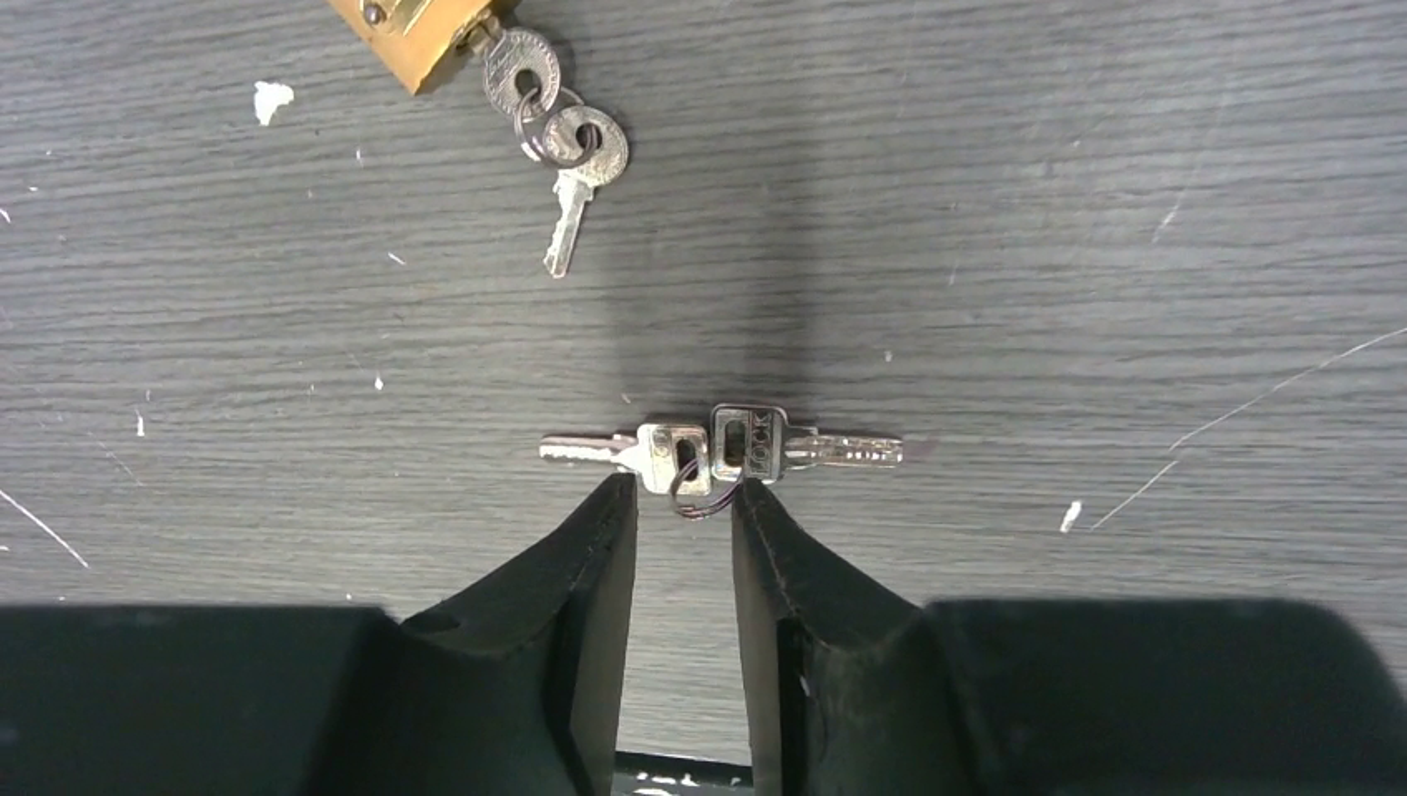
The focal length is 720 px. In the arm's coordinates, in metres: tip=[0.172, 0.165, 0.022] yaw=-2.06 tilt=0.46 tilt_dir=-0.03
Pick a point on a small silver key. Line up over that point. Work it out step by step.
Small silver key: at (520, 57)
Spot straight below the gripper: (691, 466)
Error right in the picture ≈ -0.029 m
Error up in the picture ≈ 0.082 m
Picture right, in the arm's axes = (cos(yaw), sin(yaw)) = (cos(-2.06), sin(-2.06)) = (-0.470, -0.883)
Picture up, in the arm's axes = (-sin(yaw), cos(yaw)) = (0.883, -0.470)
Move = error right × picture right + error up × picture up = -0.029 × (-0.470, -0.883) + 0.082 × (0.883, -0.470) = (0.086, -0.013) m
New position = tip + move = (0.172, 0.165) + (0.086, -0.013) = (0.258, 0.152) m
Distance to move = √(0.086² + (-0.013)²) = 0.087 m
Lined up to begin with (within 0.02 m)? 0.087 ≥ 0.02, so no
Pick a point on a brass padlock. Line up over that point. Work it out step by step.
Brass padlock: at (422, 33)
Spot straight below the gripper: (691, 466)
Error right in the picture ≈ -0.042 m
Error up in the picture ≈ 0.086 m
Picture right, in the arm's axes = (cos(yaw), sin(yaw)) = (cos(-2.06), sin(-2.06)) = (-0.470, -0.883)
Picture up, in the arm's axes = (-sin(yaw), cos(yaw)) = (0.883, -0.470)
Move = error right × picture right + error up × picture up = -0.042 × (-0.470, -0.883) + 0.086 × (0.883, -0.470) = (0.096, -0.003) m
New position = tip + move = (0.172, 0.165) + (0.096, -0.003) = (0.268, 0.162) m
Distance to move = √(0.096² + (-0.003)²) = 0.096 m
Lined up to begin with (within 0.02 m)? 0.096 ≥ 0.02, so no
